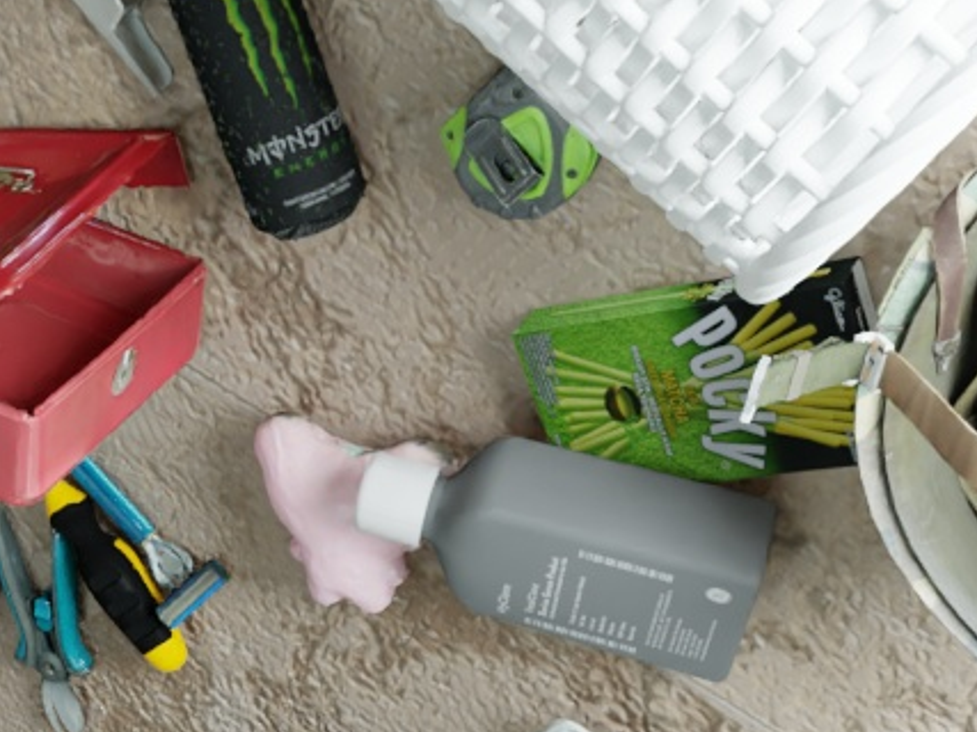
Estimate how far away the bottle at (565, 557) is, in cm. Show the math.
Edge pixels: (357, 493), (758, 595)
True span ≈ 17.9 cm
Span in pixels = √((758 − 357)² + (595 − 493)²) = 414 px
Focal length ≈ 2100 px
Distance = focal length × true span ÷ span in pixels = 2100 × 17.9 ÷ 414 = 90.8 cm
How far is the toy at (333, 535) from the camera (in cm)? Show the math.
Edge pixels: (319, 425), (319, 605)
True span ≈ 8.4 cm
Span in pixels = 605 − 425 = 180 px
Distance = focal length × true span ÷ span in pixels = 2100 × 8.4 ÷ 180 = 98.0 cm
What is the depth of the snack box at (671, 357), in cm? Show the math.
Edge pixels: (523, 376), (869, 320)
True span ≈ 14.5 cm
Span in pixels = √((869 − 523)² + (376 − 320)²) = 351 px
Distance = focal length × true span ÷ span in pixels = 2100 × 14.5 ÷ 351 = 86.8 cm
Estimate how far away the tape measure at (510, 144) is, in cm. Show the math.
Edge pixels: (462, 105), (564, 202)
True span ≈ 5.7 cm
Span in pixels = √((564 − 462)² + (202 − 105)²) = 141 px
Distance = focal length × true span ÷ span in pixels = 2100 × 5.7 ÷ 141 = 84.9 cm
